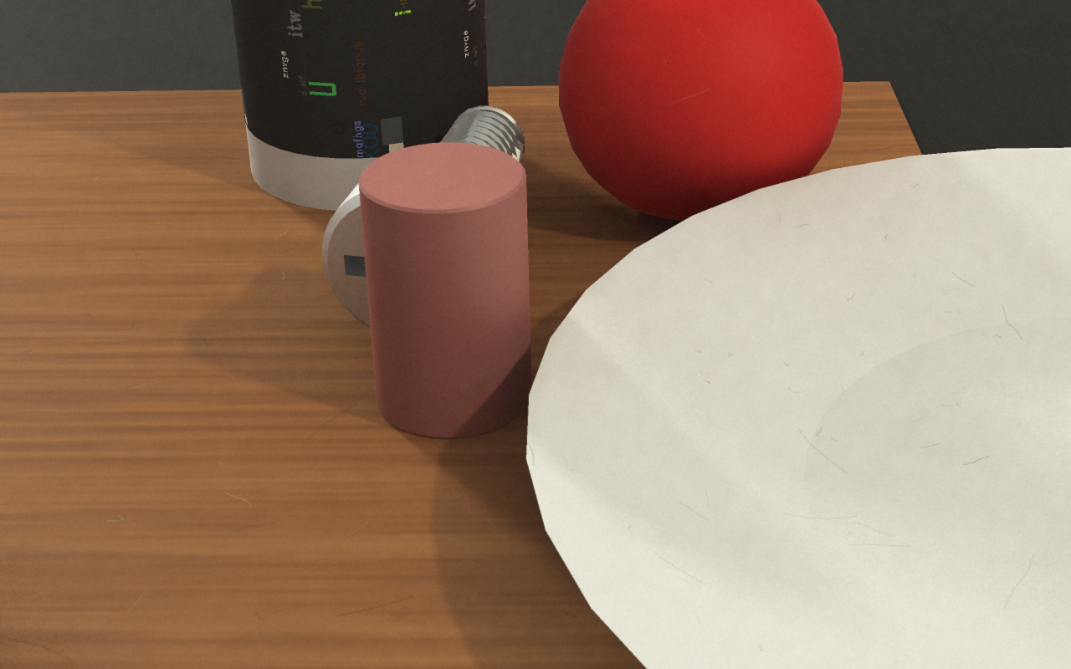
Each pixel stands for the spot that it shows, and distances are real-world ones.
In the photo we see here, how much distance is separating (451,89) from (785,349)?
4.99 inches

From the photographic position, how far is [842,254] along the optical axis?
37.5 cm

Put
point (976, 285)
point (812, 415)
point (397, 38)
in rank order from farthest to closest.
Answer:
point (397, 38) → point (976, 285) → point (812, 415)

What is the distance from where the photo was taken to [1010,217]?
388mm

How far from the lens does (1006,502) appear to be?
30.8cm

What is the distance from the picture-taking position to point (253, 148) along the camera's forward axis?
44.4 centimetres

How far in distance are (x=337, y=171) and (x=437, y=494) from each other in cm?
13.2

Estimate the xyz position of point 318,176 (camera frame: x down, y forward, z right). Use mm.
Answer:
(-41, 429, -56)

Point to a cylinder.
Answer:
[448,288]

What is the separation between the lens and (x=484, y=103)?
44.5 cm

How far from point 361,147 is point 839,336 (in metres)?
0.138

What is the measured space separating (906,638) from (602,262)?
153mm

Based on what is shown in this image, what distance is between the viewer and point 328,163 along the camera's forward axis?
42.6 centimetres

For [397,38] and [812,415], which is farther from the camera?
[397,38]

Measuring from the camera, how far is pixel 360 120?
419 mm

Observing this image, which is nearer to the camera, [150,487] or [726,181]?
[150,487]

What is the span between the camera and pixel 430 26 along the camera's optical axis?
1.360ft

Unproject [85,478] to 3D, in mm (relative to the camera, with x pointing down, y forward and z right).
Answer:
(29, 329, -89)
